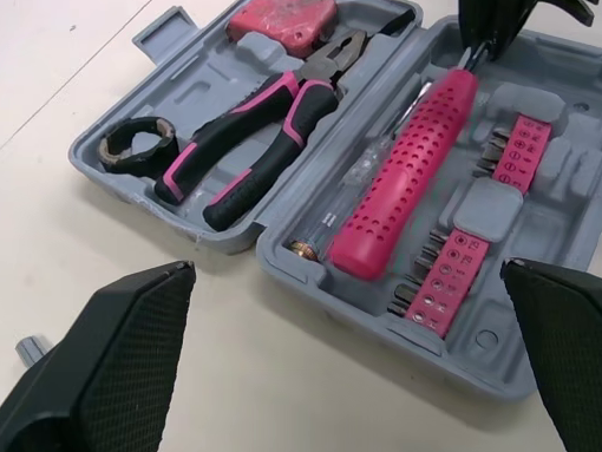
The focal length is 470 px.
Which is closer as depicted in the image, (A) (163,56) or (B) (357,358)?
(B) (357,358)

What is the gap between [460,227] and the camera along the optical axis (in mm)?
195

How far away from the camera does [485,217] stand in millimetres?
195

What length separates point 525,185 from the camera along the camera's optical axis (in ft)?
0.666

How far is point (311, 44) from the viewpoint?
291 millimetres

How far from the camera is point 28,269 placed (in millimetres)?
253

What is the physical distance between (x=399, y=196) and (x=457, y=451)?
0.326ft

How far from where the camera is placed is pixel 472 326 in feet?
0.595

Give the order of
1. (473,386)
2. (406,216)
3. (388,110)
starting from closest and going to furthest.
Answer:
(473,386) → (406,216) → (388,110)

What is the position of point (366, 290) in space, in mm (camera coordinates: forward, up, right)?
(199, -28, 28)

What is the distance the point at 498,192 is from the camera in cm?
20.1

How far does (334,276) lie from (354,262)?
25 mm

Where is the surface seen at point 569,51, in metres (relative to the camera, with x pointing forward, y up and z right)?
(0.244, 0.094, 0.144)

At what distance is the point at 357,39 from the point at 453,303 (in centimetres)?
17.7

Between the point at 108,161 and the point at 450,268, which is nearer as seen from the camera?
the point at 450,268

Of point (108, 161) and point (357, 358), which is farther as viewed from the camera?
point (108, 161)

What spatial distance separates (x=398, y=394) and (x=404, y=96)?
152mm

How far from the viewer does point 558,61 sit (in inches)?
9.82

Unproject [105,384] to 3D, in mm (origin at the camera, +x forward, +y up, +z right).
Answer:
(61, -21, -26)

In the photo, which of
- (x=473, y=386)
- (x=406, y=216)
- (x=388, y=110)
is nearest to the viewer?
(x=473, y=386)

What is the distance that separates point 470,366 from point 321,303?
2.41 inches

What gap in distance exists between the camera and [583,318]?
0.232ft

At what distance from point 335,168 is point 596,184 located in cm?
11.4
